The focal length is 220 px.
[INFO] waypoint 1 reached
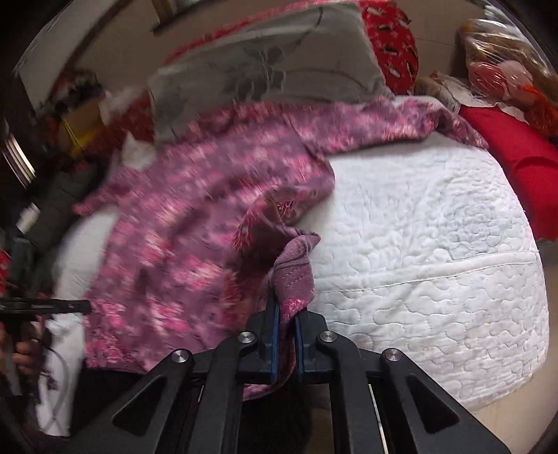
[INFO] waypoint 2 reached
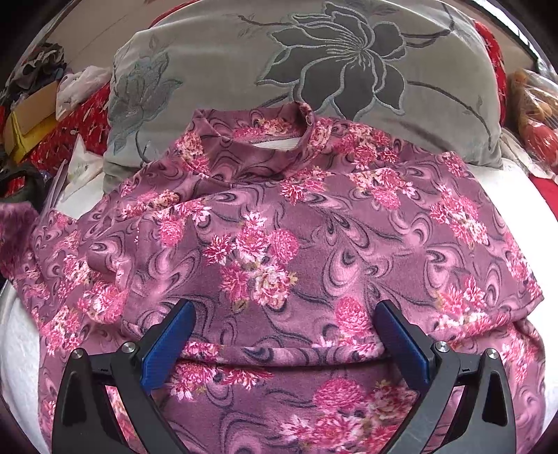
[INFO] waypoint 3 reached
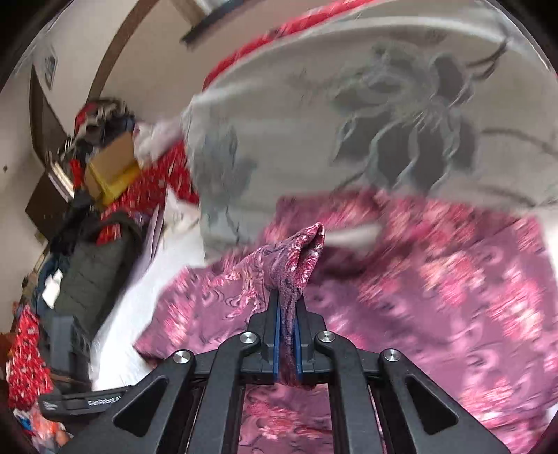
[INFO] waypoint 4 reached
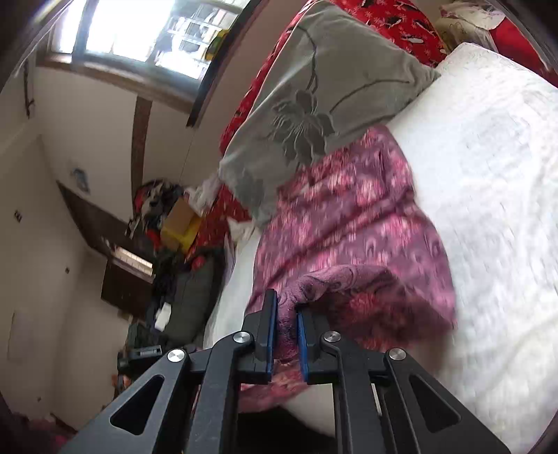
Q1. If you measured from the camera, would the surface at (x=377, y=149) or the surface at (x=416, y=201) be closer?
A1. the surface at (x=416, y=201)

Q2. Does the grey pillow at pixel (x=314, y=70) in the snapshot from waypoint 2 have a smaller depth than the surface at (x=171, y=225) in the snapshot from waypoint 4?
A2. yep

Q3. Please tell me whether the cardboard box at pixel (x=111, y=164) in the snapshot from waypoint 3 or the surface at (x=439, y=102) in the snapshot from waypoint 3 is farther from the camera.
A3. the cardboard box at pixel (x=111, y=164) in the snapshot from waypoint 3

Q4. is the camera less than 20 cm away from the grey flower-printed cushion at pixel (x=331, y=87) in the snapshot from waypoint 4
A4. nope

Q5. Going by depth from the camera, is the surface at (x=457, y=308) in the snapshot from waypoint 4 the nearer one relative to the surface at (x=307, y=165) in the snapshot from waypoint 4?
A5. yep

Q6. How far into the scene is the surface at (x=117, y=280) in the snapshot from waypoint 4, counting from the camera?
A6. 261.4 cm

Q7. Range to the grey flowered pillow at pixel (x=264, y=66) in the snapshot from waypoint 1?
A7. 36.0 cm

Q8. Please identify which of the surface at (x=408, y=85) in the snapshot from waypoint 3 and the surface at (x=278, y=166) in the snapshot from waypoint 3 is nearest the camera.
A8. the surface at (x=408, y=85) in the snapshot from waypoint 3

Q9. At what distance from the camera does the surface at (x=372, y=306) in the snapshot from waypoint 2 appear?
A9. 10.3 cm

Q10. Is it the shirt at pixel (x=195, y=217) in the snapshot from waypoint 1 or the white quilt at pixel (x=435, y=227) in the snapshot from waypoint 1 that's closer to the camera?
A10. the white quilt

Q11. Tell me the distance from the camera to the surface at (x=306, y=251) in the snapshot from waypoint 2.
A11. 12.4 cm

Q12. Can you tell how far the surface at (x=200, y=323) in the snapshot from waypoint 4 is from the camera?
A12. 72.1 cm

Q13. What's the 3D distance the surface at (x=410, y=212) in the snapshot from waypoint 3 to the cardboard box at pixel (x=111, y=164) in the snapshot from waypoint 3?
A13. 90.7 cm

